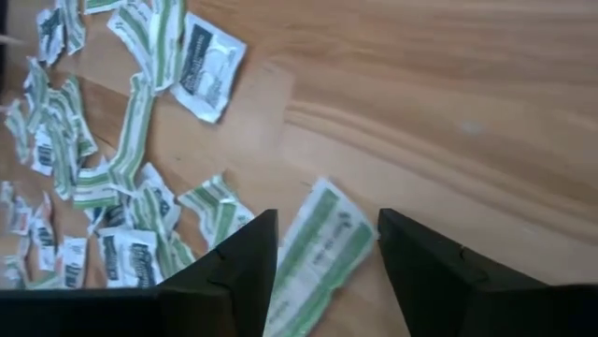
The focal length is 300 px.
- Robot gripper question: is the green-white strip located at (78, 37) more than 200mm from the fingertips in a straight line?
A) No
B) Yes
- B
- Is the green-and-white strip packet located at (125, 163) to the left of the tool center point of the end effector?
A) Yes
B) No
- A
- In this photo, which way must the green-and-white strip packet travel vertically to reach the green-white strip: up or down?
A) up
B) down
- A
